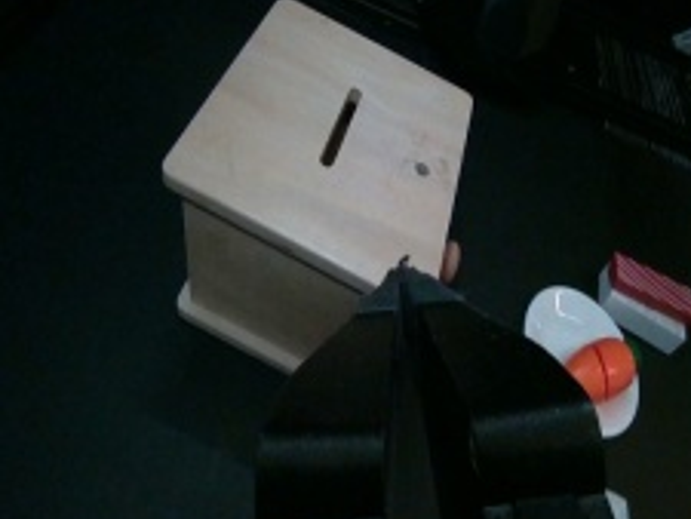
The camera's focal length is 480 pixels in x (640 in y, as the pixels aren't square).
width of the wooden box located at column 324, row 158 in scene: 5.6 inches
